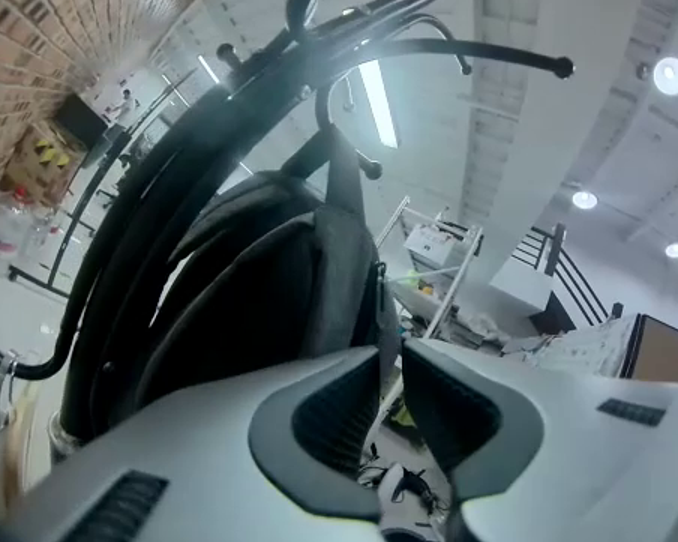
more remote of the point at x=470, y=385 and the point at x=561, y=209 - the point at x=561, y=209
the point at x=557, y=295 z distance from camera - 2.77 metres
the point at x=282, y=125 depth value - 3.57 metres
depth of the point at x=462, y=212 - 2.79 metres
the point at x=558, y=72 camera depth - 0.09 metres
